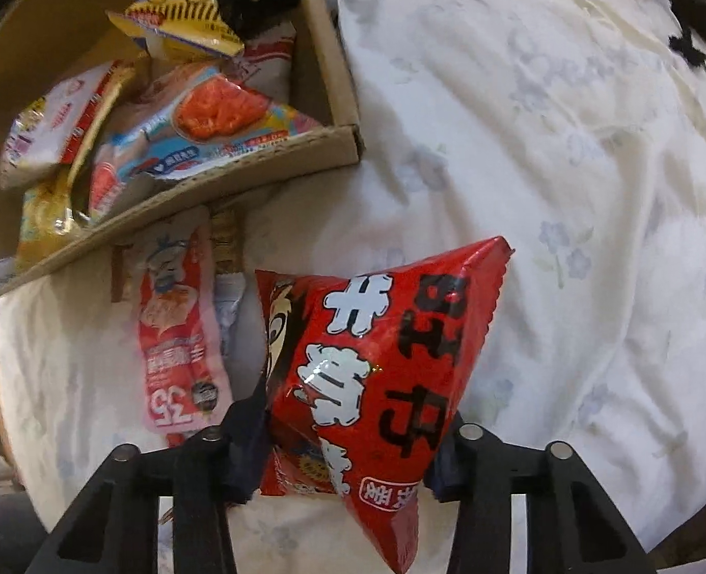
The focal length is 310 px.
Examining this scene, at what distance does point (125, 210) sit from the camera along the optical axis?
104mm

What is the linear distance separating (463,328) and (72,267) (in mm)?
262

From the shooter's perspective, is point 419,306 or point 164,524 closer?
point 419,306

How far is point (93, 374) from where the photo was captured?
15.3 cm

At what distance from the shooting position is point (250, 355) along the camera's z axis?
13.8 centimetres

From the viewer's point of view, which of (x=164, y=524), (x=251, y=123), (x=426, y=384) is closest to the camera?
(x=426, y=384)

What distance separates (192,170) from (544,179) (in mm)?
153

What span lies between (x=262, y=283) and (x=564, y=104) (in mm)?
185

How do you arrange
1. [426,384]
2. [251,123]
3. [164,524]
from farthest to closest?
1. [164,524]
2. [251,123]
3. [426,384]

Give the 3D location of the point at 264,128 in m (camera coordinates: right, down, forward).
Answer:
(-0.031, -0.056, 0.098)

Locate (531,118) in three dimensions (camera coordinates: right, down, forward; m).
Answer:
(0.093, -0.088, 0.127)

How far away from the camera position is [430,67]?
144 mm

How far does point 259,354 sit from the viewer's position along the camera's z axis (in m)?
0.14

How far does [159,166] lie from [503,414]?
170mm

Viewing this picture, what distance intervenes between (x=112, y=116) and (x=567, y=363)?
0.23m

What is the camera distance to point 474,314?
73 millimetres

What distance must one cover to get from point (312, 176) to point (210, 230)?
0.192ft

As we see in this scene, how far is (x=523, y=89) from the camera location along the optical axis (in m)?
0.13

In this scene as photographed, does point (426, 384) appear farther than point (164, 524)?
No

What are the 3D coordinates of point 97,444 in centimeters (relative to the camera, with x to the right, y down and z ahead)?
(-17.9, 11.1, 14.4)

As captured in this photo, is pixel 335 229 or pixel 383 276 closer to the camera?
pixel 383 276

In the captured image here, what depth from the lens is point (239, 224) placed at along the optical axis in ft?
0.49

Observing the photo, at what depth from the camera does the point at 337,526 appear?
4.56 inches
